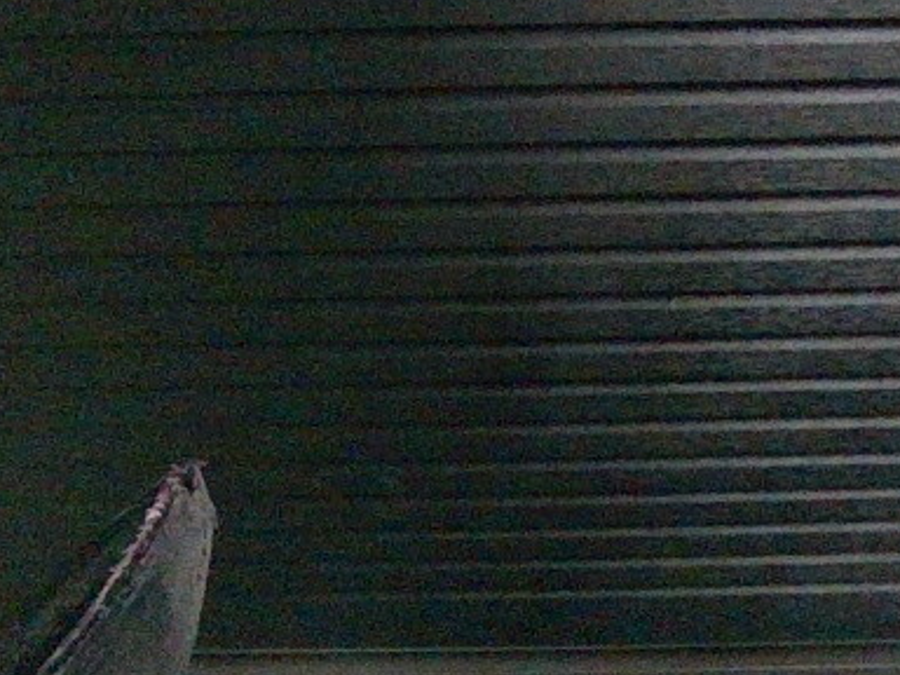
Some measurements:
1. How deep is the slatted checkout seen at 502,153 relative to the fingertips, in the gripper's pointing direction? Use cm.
The slatted checkout seen at 502,153 is 25.7 centimetres ahead.
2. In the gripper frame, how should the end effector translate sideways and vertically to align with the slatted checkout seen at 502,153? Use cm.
Shift 0.6 centimetres to the left and 7.7 centimetres down.
